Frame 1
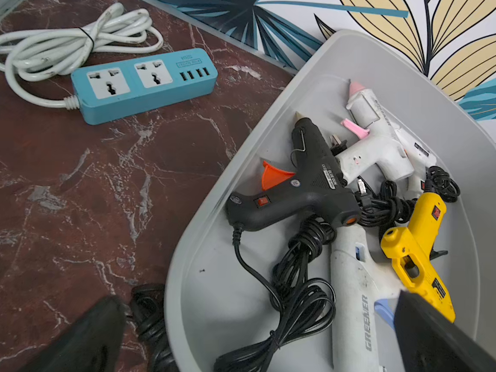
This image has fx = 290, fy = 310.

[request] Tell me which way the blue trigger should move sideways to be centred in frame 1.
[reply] left
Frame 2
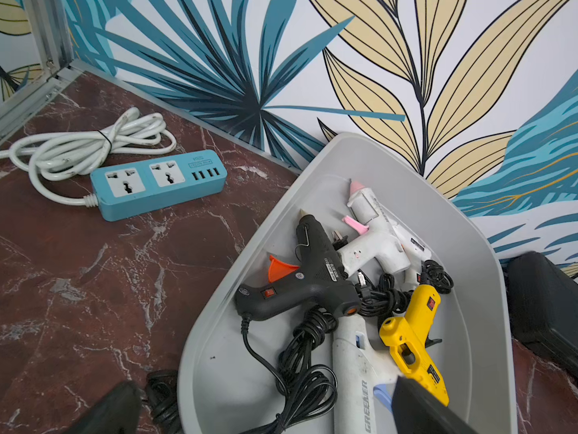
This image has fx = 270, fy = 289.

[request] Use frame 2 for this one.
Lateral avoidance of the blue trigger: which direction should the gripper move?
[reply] left
